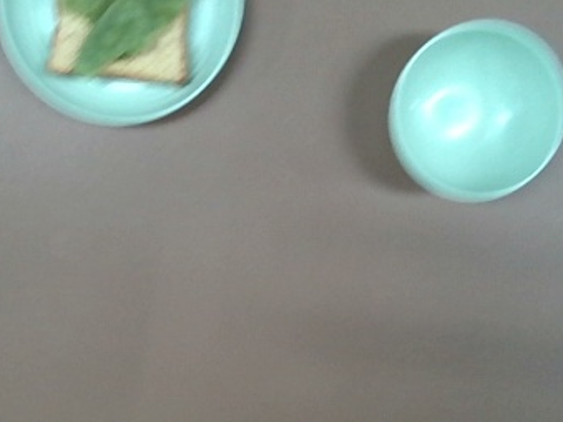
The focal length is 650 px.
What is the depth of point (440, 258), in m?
0.57
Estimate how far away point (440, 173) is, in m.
0.53
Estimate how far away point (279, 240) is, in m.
0.57
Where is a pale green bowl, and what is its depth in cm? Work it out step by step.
Pixel: (479, 107)
Edges: (413, 177), (546, 43)
Size in the image = sqrt((546 - 413)**2 + (177 - 43)**2) = 189 px
True size ~ 14.1 cm
Distance = focal length * true size / size in the image = 650 * 14.1 / 189 = 48.5 cm
